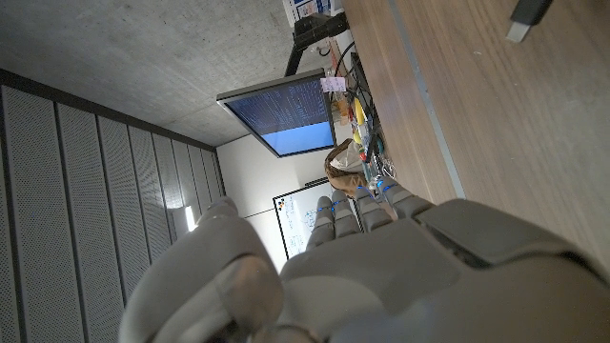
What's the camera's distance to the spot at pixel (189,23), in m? Its depth is about 1.10 m.
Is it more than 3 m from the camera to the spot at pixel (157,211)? No
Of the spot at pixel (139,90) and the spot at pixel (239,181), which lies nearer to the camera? Going with the spot at pixel (139,90).
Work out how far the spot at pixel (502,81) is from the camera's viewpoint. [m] Somewhere near 0.16 m.
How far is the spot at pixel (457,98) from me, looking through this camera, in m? The depth is 0.21 m.
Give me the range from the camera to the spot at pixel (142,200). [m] Approximately 1.56 m.
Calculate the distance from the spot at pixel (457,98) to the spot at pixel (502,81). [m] It comes to 0.06 m.
